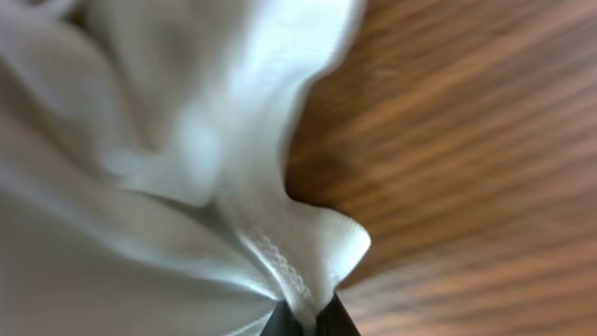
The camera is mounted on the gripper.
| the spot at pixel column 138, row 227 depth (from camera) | 10.0 cm |
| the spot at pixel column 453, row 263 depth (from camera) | 8.7 cm |
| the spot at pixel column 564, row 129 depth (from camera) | 6.7 cm |
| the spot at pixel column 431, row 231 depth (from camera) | 8.5 cm |
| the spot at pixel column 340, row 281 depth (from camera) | 9.7 cm |
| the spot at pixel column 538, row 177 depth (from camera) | 7.2 cm |
